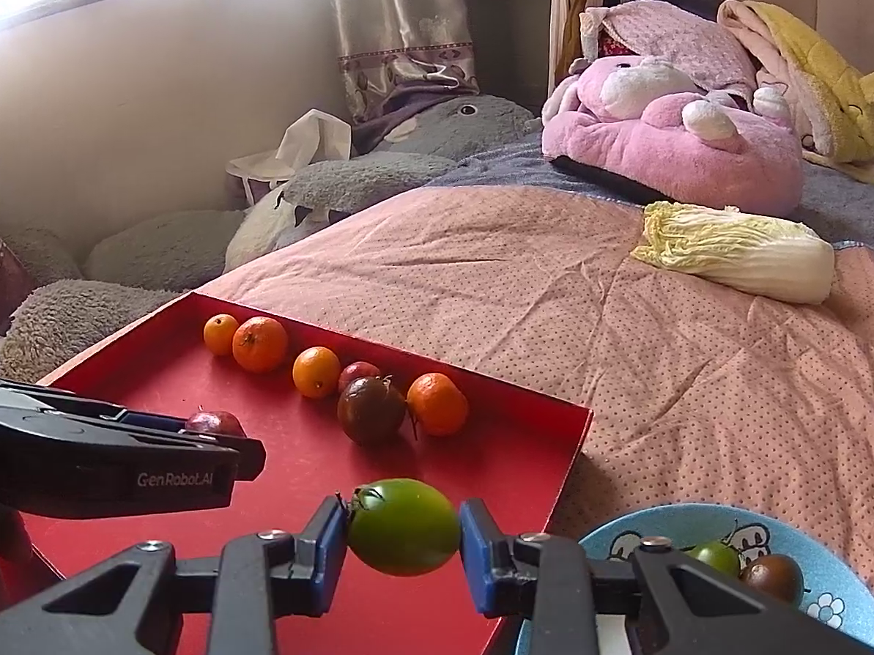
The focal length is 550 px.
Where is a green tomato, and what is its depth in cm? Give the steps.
Position in the image: (403, 527)
Edges: (404, 478), (404, 576)
Size in pixels = 576 − 478 = 98 px
True size ≈ 2.5 cm
Depth = focal length × true size / size in pixels = 550 × 2.5 / 98 = 14.0 cm
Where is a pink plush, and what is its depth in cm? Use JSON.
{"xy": [631, 117], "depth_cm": 61.1}
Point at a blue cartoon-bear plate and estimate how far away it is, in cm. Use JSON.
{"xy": [838, 600], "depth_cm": 20.2}
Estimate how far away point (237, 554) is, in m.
0.088
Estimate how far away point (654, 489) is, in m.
0.291
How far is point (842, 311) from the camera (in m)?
0.406
